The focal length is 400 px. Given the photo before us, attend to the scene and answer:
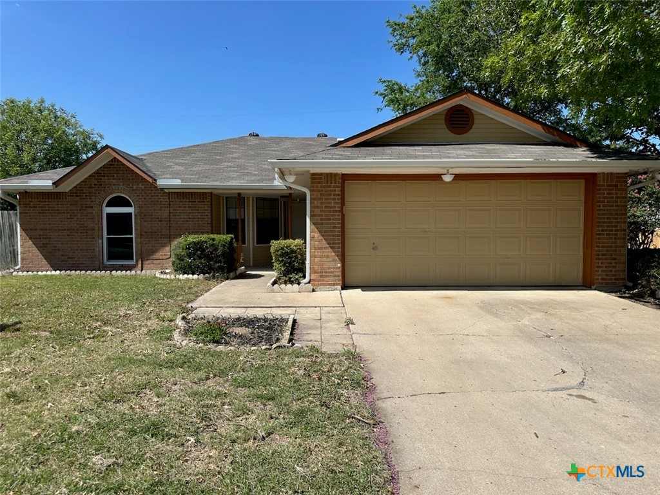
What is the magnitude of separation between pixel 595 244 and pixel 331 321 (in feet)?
21.2

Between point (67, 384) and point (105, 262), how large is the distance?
32.3ft

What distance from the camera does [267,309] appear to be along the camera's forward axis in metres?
7.07

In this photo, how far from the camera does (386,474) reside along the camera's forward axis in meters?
2.53

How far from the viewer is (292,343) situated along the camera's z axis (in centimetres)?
509

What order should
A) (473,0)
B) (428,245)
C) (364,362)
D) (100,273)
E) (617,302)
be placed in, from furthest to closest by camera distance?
1. (473,0)
2. (100,273)
3. (428,245)
4. (617,302)
5. (364,362)

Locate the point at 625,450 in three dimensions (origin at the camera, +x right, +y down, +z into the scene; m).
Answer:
(2.09, 1.44, 2.81)

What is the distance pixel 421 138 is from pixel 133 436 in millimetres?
8980

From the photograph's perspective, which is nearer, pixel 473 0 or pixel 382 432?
pixel 382 432

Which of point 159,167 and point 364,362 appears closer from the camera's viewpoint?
point 364,362

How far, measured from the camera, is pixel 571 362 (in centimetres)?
448

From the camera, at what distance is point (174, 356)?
4586 mm

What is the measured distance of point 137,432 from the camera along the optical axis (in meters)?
2.97

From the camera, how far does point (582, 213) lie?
904 centimetres

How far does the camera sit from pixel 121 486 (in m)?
2.38

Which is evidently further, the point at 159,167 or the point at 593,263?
the point at 159,167

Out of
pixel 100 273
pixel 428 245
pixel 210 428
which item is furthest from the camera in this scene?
pixel 100 273

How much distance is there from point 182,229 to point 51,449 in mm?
10146

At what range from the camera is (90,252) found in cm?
1252

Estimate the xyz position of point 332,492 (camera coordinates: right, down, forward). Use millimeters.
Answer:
(13, 1444, 2342)

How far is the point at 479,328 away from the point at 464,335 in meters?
0.47

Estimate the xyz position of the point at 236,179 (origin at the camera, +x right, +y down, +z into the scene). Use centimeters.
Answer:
(-290, -212, 1238)

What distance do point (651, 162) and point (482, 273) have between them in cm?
390
